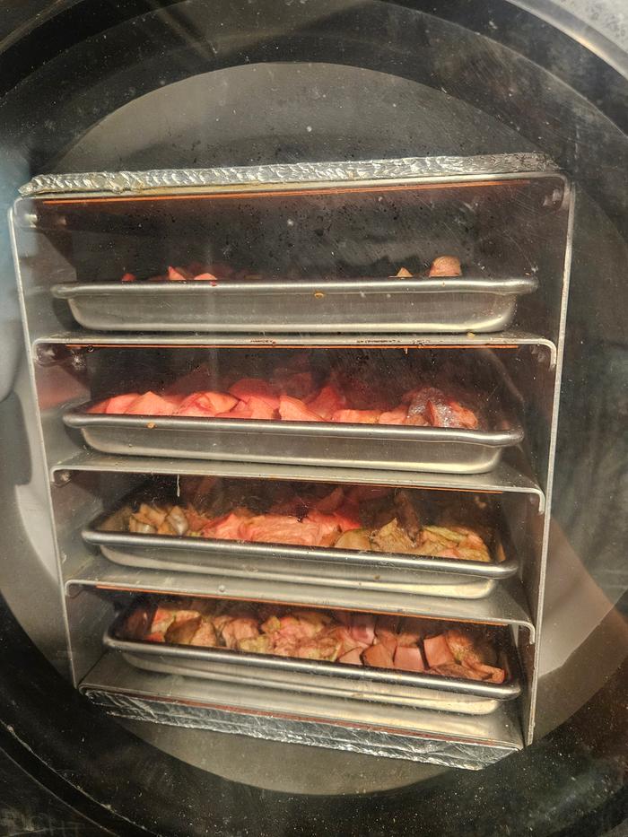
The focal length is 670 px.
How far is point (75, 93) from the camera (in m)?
0.30
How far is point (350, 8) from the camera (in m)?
0.27
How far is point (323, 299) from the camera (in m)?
0.27
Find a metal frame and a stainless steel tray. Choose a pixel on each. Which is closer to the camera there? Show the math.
Metal frame: at (88, 460), depth ≈ 30.8 cm
Stainless steel tray: at (296, 305), depth ≈ 27.4 cm
Depths: 27.4 < 30.8
Answer: stainless steel tray
